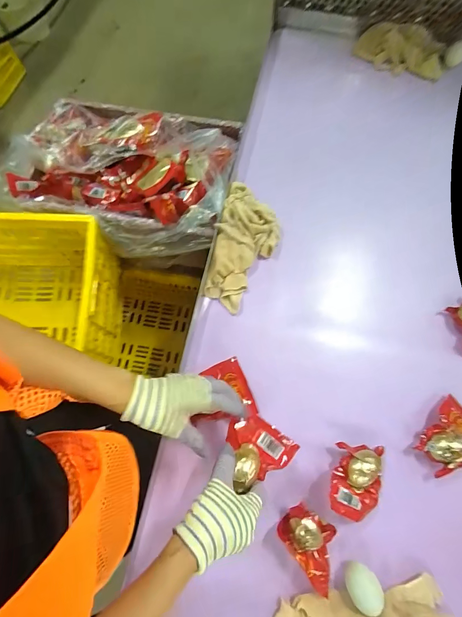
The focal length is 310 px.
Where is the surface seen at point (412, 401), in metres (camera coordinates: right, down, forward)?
(0.341, 0.175, 0.586)

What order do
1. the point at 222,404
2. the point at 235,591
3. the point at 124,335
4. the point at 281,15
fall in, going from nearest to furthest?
1. the point at 222,404
2. the point at 235,591
3. the point at 281,15
4. the point at 124,335

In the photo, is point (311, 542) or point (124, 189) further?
point (124, 189)

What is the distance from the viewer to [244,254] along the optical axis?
0.570 m

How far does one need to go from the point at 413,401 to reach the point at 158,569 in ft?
1.660

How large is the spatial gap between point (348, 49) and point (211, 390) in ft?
2.774

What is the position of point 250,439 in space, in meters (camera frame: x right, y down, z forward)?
(0.026, 0.179, 0.426)

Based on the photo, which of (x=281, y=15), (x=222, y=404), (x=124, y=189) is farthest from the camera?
(x=281, y=15)

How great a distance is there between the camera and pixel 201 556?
32.9 cm

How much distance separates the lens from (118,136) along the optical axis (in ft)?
2.118

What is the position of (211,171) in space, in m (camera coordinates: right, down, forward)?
(-0.039, -0.273, 0.624)

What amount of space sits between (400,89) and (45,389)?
96.4 centimetres

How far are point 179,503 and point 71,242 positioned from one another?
579mm

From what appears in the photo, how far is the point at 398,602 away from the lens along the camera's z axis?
434mm

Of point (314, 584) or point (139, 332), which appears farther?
point (139, 332)

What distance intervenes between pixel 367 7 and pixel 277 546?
1.120 m

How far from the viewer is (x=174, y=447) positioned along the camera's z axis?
0.487 meters

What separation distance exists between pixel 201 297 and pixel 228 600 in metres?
0.457

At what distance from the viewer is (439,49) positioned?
2.386 feet

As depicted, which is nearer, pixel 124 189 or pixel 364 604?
pixel 364 604

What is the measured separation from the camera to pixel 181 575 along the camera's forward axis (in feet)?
1.044

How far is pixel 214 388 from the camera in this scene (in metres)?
0.408

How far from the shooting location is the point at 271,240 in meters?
0.589
